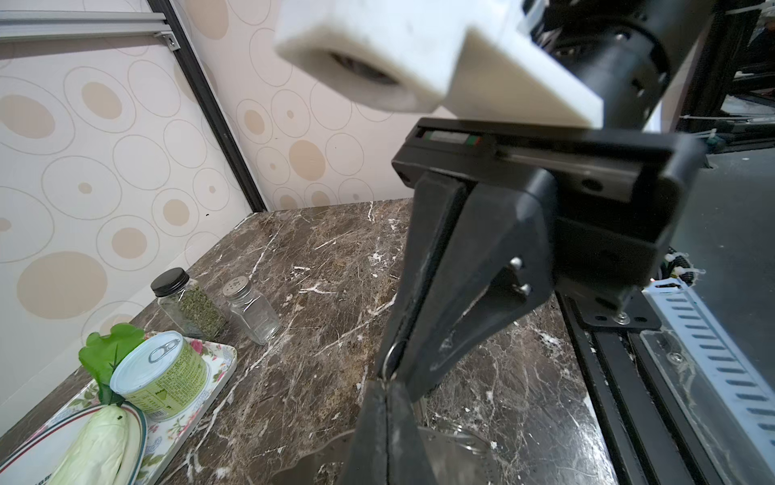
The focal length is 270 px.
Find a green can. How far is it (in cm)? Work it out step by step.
Pixel: (160, 376)
Opposite edges: (134, 349), (187, 407)
Size in the image = sqrt((187 - 134)^2 + (407 - 349)^2) = 79 px
Actual size: about 9.2 cm
Depth = focal length * actual size / size in the image = 270 * 9.2 / 79 = 31.4 cm
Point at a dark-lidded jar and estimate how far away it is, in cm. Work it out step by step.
Pixel: (184, 300)
Opposite edges: (162, 273), (214, 336)
Size in the image = sqrt((214 - 162)^2 + (336 - 273)^2) = 82 px
Actual size: about 11.2 cm
Depth = focal length * actual size / size in the image = 270 * 11.2 / 82 = 36.9 cm
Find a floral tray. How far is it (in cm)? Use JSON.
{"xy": [168, 433], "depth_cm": 30.7}
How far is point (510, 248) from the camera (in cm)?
8.8
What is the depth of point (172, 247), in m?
0.617
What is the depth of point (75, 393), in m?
0.388
